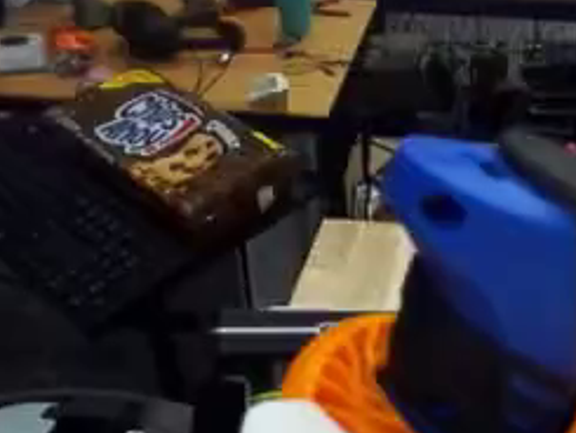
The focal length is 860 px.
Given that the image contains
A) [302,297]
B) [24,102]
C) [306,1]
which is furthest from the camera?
[306,1]

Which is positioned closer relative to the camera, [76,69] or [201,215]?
[201,215]

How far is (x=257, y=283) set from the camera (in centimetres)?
157.6

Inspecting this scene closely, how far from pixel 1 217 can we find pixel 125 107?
0.629ft

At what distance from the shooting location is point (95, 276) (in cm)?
91.4

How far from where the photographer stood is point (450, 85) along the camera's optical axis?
281.1 cm

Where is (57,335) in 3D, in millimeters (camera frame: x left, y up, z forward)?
(562, -303, 2322)

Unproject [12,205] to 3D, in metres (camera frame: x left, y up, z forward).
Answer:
(0.287, 0.008, 1.018)

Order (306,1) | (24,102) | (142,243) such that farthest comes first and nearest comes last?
(306,1) > (24,102) > (142,243)

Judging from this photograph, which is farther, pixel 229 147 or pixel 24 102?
pixel 24 102

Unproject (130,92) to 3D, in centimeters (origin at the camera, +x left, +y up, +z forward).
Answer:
(18.1, 14.6, 111.6)

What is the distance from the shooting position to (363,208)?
1156 millimetres

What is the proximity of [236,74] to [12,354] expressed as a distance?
3.326 feet

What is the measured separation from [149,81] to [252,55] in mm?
663

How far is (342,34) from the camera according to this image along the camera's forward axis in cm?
186.1

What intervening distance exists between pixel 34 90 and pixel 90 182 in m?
0.685

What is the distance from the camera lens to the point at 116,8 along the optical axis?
1.843 meters

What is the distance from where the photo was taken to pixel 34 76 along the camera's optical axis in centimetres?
170.3

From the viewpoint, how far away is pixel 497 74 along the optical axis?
2.900 m

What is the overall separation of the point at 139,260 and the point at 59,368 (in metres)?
1.384

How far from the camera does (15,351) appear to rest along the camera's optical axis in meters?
2.277

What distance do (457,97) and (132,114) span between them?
1.910 m
